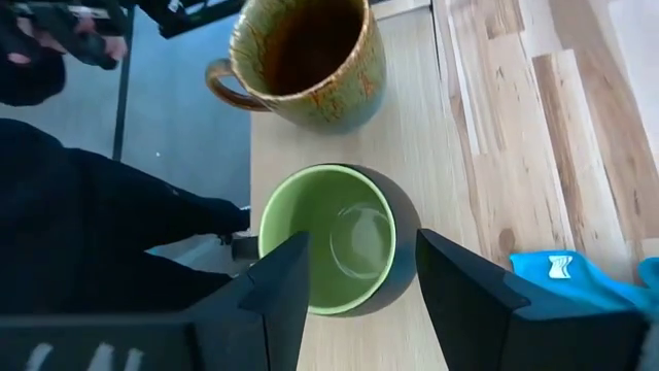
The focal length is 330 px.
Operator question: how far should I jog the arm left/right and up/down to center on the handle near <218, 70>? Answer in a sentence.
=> The alignment correction needed for the handle near <218, 70> in the tool frame is 10.1 cm left and 5.0 cm up.
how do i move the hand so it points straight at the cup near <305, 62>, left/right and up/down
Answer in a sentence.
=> Depth aside, aligning with the cup near <305, 62> needs a move of 3.7 cm left and 5.5 cm up.
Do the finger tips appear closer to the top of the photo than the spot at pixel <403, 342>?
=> Yes.
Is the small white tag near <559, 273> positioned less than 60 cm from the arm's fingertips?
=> Yes.
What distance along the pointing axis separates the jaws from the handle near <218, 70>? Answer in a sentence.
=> Moving straight along its axis, the tool tip reaches the level of the handle near <218, 70> after 17.3 cm.
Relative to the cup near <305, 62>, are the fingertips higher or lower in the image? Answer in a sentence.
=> In the image, the fingertips appear lower than the cup near <305, 62>.
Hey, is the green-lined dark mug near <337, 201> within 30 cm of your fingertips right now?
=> Yes.
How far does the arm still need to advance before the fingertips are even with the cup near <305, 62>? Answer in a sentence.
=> In the gripper's forward direction, the gap from the tips to the cup near <305, 62> measures 19.8 cm.
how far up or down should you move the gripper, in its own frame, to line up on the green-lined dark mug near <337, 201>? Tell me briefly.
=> It's 4.4 cm down.
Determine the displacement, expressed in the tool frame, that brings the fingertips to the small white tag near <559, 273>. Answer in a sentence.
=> Move the gripper 22.7 cm right, 15.5 cm down and 20.2 cm forward.
